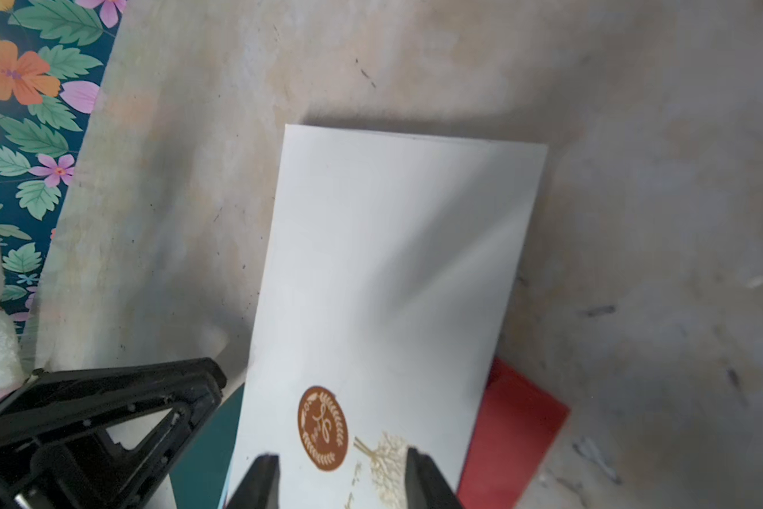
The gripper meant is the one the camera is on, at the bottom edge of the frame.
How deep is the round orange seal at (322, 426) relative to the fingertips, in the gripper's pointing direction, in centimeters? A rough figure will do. approx. 5 cm
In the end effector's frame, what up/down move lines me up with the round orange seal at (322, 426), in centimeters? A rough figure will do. down by 4 cm
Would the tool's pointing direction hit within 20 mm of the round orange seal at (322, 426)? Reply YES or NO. NO
